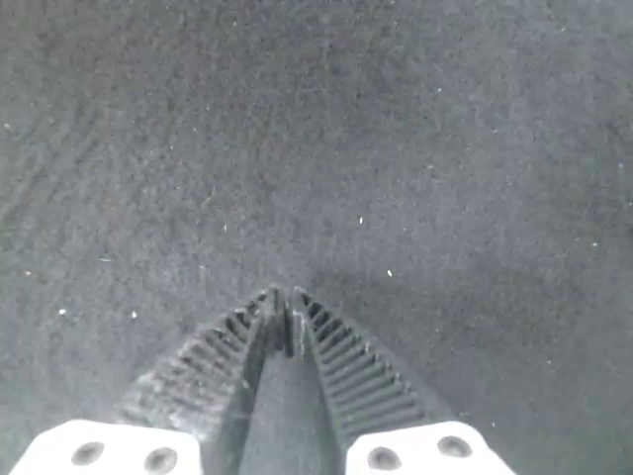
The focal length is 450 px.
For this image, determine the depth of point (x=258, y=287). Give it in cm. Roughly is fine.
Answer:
about 14 cm
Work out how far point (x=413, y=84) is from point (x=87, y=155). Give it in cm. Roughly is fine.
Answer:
about 10 cm
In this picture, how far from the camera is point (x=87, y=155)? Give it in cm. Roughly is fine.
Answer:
about 14 cm
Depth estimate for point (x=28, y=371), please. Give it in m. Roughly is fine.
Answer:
about 0.14 m
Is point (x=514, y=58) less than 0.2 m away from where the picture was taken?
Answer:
yes
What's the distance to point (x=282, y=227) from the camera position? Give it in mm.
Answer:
about 137 mm
